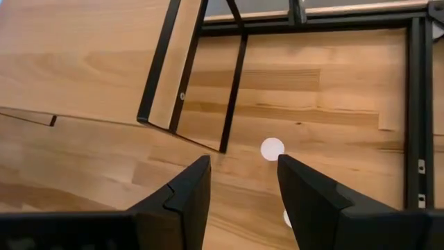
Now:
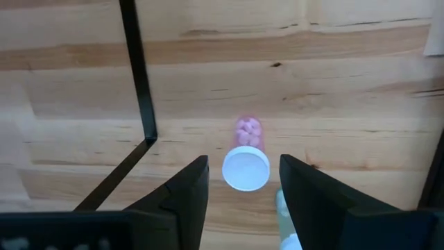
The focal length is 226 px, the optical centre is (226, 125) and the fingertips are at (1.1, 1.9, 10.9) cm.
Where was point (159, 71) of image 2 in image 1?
[238, 119]
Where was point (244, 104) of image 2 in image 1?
[278, 142]
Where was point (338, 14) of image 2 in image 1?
[331, 104]
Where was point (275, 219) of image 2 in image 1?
[289, 232]
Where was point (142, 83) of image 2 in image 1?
[228, 123]
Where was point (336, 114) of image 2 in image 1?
[332, 155]
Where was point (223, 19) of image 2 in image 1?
[274, 100]
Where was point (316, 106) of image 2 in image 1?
[319, 148]
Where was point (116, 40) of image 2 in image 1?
[224, 103]
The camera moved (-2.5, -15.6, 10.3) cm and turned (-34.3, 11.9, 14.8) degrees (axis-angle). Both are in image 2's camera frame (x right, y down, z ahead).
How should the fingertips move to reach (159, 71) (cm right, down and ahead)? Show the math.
Same point in image 1: (238, 119)
Lens distortion: small
Corrected for the turn = (238, 119) rotated by (34.3, -11.9, -14.8) degrees = (163, -35)
Shift in y = -35 - 71 = -106 px
Pixels from centre = -35 - 125 = -160 px
Depth = (focal length * move down - pixels from centre * move ahead) / shift = (226 * (-15.6) - (-160) * 10.3) / (-106) = (-3525.6 - (-1648)) / (-106) = -1877.6 / (-106) = 17.7 cm
Right of the camera = (x - centre x) * depth / focal length = (159 - 226) * 17.7 / 226 = -5.2 cm
Down from the camera = (y - centre y) * depth / focal length = (71 - 125) * 17.7 / 226 = -4.2 cm
Offset = (right, down, depth) - fingertips = (-5.2, -4.2, 17.7) - (1.1, 1.9, 10.9) = (-6.3, -6.1, 6.8) cm
Between the fingers? no
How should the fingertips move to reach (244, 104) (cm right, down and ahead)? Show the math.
Same point in image 1: (278, 142)
Lens distortion: small
Corrected for the turn = (278, 142) rotated by (34.3, -11.9, -14.8) degrees = (217, -13)
Shift in y = -13 - 104 = -117 px
Pixels from centre = -13 - 125 = -138 px
Depth = (focal length * move down - pixels from centre * move ahead) / shift = (226 * (-15.6) - (-138) * 10.3) / (-117) = (-3525.6 - (-1421.4)) / (-117) = -2104.2 / (-117) = 18.0 cm
Right of the camera = (x - centre x) * depth / focal length = (244 - 226) * 18.0 / 226 = 1.4 cm
Down from the camera = (y - centre y) * depth / focal length = (104 - 125) * 18.0 / 226 = -1.7 cm
Offset = (right, down, depth) - fingertips = (1.4, -1.7, 18.0) - (1.1, 1.9, 10.9) = (0.3, -3.6, 7.1) cm
Between the fingers? no
